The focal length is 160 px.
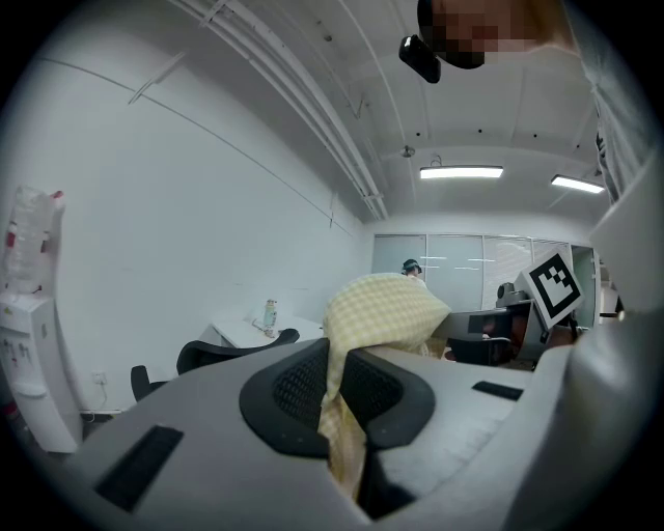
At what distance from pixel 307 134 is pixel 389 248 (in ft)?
7.970

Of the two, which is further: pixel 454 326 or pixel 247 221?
pixel 247 221

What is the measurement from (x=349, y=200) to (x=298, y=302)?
2.031m

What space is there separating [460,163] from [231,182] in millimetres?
3374

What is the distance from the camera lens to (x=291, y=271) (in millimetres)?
1658

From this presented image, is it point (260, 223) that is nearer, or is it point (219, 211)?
point (219, 211)

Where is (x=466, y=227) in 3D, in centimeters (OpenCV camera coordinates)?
(249.7, -67.9, 232.0)

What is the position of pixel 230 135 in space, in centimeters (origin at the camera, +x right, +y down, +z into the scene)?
(-80.1, -103.8, 91.3)

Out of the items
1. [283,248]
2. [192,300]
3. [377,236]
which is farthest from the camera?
[377,236]

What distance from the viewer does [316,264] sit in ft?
6.678

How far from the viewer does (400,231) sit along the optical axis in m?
2.945

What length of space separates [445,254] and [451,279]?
1.521 feet

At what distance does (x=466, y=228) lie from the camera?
2.318 m

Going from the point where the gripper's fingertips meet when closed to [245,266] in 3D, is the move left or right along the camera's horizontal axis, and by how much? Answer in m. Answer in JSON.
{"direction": "left", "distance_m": 0.713}

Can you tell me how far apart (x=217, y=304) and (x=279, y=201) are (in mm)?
1078

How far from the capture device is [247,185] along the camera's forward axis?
3.724ft

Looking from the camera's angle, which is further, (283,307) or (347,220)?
(347,220)

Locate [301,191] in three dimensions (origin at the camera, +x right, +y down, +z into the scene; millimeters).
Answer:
(-340, -845, 1694)

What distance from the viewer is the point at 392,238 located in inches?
119.08

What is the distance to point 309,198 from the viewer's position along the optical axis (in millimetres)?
1831

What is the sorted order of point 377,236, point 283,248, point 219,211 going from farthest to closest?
1. point 377,236
2. point 283,248
3. point 219,211

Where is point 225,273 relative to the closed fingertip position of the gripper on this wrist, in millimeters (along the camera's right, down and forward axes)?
(-805, 14, 947)

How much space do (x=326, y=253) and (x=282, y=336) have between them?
1.816 metres

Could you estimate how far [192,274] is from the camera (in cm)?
84.8

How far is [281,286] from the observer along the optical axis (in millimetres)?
1550

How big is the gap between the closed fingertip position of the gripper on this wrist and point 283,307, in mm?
1614

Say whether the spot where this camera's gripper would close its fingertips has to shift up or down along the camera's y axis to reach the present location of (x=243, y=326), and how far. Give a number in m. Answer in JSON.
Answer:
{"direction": "down", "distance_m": 0.421}
